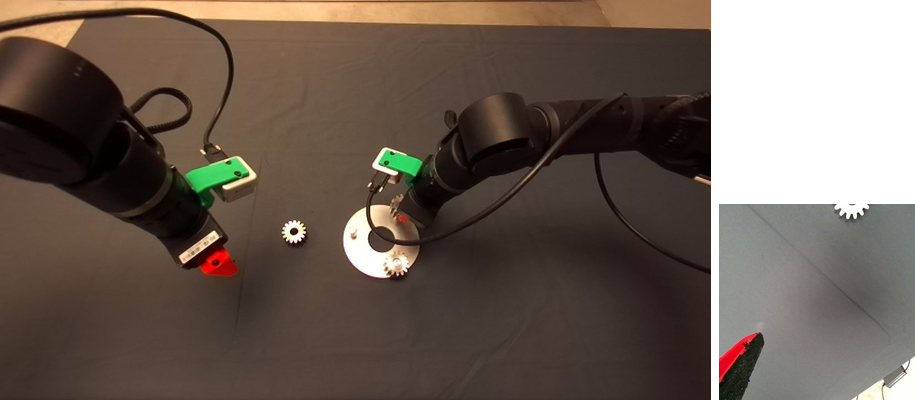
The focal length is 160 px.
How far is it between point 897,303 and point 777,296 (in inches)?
6.92

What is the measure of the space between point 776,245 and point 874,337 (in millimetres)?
198

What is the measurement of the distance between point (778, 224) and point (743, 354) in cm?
17.3

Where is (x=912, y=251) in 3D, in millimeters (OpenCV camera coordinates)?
(125, -66, 199)

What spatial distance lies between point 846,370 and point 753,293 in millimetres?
200

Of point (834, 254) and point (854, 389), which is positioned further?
point (854, 389)

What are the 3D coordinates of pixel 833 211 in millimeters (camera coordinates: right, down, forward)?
(20, -109, 190)

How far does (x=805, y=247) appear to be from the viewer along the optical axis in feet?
0.681

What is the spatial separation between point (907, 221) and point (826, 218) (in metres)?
0.100

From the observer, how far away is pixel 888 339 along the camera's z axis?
249 mm

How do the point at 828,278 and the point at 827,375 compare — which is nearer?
the point at 828,278

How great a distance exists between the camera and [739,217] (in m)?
0.201

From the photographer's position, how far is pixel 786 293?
0.763 feet

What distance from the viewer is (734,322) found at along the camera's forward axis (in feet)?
0.839

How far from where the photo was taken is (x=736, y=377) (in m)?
0.071

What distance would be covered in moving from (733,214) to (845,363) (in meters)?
0.271

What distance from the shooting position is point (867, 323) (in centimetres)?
24.1

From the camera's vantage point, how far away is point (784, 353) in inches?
10.70

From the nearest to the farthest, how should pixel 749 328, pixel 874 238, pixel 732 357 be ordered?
pixel 732 357, pixel 874 238, pixel 749 328

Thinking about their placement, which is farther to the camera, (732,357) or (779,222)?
(779,222)

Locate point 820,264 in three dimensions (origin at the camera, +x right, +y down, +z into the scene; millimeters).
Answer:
(5, -51, 214)

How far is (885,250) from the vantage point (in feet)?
0.662

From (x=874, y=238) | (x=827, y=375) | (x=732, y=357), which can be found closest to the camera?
(x=732, y=357)
